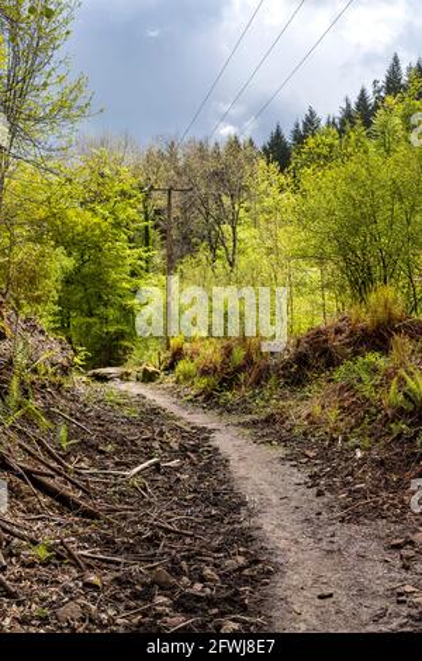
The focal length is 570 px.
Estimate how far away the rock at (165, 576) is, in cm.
302.1
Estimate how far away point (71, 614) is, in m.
2.566
